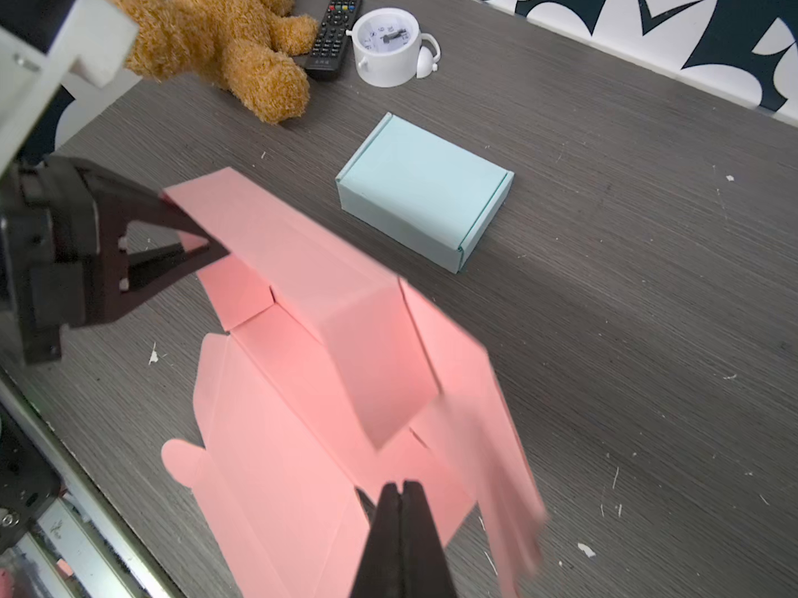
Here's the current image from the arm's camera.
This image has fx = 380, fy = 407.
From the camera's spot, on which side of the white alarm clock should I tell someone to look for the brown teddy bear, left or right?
Left.
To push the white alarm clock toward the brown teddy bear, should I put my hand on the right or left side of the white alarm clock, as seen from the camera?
Right.
